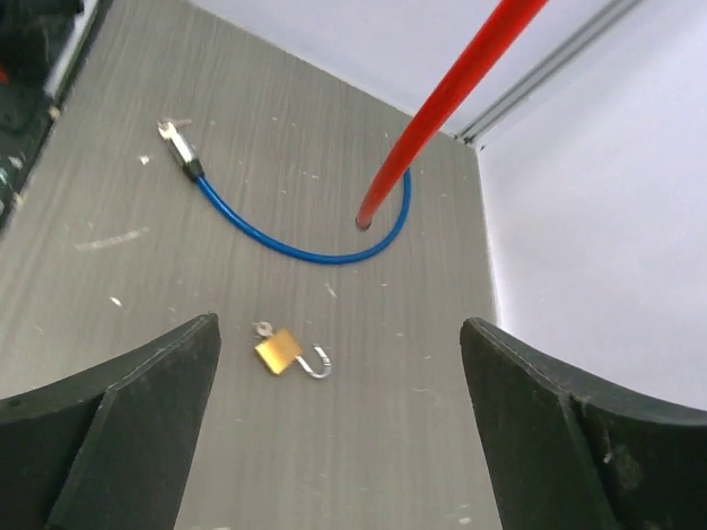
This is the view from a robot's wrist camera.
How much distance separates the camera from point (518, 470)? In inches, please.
Roughly 4.0 in
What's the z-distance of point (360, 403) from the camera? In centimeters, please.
Roughly 57.4 cm
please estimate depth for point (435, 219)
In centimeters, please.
Roughly 80.5 cm
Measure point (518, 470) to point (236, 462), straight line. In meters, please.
Roughly 0.433 m
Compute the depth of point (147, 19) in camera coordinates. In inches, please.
Roughly 25.2 in
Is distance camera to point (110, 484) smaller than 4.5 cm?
Nope
